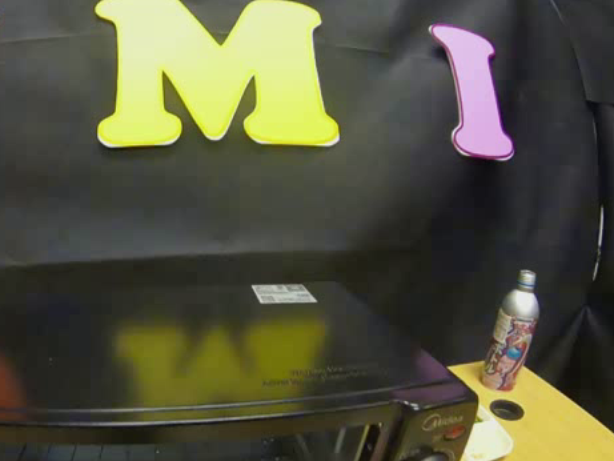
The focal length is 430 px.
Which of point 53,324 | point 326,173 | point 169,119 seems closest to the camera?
point 53,324

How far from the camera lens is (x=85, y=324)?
0.774 ft

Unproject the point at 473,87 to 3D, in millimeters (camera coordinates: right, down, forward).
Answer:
(304, -286, 661)

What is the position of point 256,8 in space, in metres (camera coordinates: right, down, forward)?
(-0.041, -0.376, 0.554)

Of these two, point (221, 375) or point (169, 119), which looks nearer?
point (221, 375)

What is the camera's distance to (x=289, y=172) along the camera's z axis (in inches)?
22.16

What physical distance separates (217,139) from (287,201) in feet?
0.42

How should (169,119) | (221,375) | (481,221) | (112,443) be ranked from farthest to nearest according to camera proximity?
1. (481,221)
2. (169,119)
3. (221,375)
4. (112,443)

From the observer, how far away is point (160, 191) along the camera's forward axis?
50.1 cm

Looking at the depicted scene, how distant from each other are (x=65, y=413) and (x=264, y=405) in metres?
0.09

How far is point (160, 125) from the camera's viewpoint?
50.0 centimetres

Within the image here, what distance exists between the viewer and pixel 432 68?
64.1cm

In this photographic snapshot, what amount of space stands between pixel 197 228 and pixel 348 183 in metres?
0.22

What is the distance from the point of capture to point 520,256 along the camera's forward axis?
730 millimetres

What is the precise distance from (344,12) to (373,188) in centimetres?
32.7

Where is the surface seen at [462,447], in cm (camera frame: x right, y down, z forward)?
(9.4, 12.1, 19.4)

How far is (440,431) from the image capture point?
0.18 m

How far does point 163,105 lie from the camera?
0.50 metres

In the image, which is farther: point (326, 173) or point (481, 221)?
point (481, 221)

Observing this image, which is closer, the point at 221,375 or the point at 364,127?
the point at 221,375

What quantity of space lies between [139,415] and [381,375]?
0.12 metres

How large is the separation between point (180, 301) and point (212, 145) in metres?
0.30

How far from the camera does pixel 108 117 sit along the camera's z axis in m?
0.48
